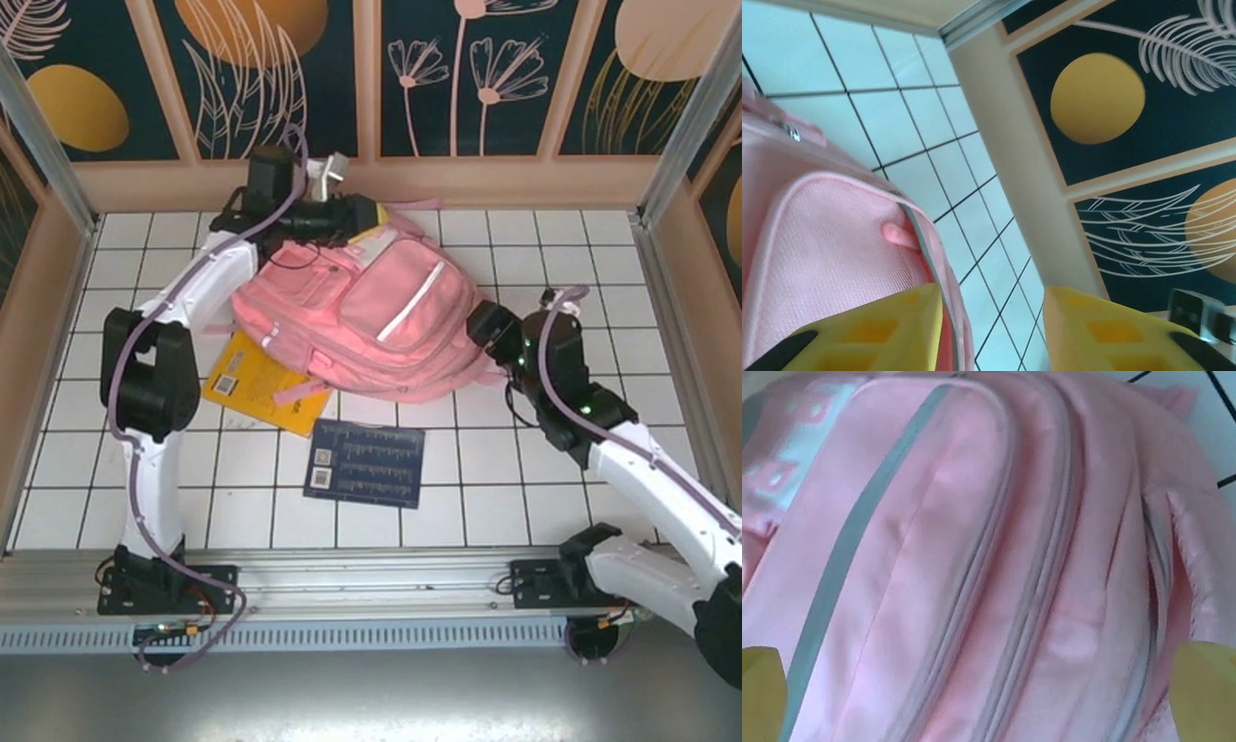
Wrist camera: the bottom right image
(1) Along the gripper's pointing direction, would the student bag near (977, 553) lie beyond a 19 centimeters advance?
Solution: No.
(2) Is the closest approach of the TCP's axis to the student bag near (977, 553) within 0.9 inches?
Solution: No.
